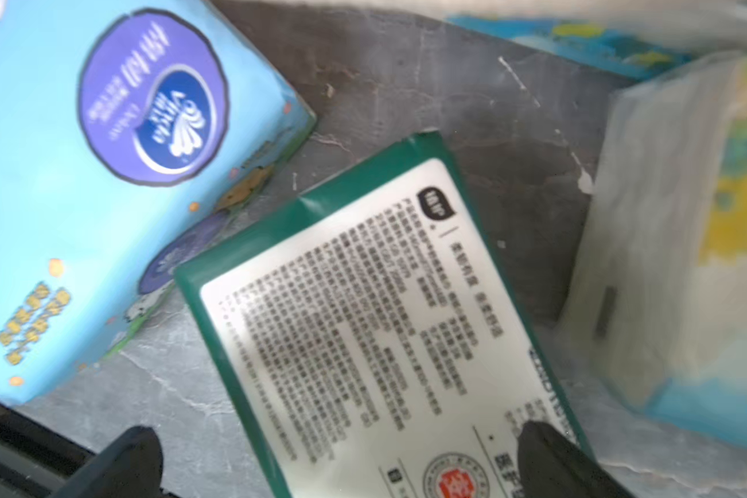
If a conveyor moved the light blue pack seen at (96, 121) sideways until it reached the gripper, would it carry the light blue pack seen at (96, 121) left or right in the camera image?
Right
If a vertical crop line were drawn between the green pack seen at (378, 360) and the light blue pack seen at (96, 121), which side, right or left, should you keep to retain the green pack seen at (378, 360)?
Right
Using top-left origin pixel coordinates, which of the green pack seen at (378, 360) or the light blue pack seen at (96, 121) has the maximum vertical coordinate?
The green pack
